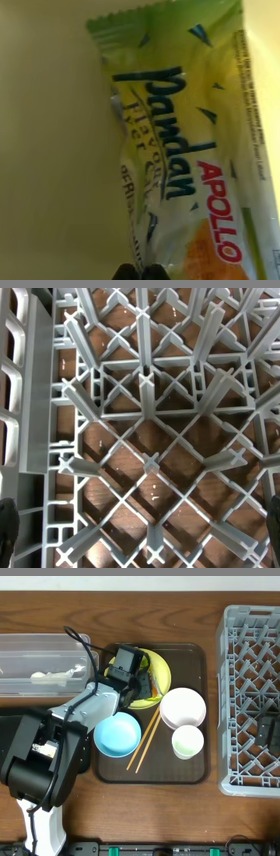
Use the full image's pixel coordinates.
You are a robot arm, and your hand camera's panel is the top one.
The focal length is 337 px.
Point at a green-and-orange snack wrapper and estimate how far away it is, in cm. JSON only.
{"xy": [203, 193], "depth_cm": 8.9}
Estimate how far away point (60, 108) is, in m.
0.101
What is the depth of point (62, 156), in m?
0.100
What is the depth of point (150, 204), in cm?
9.1
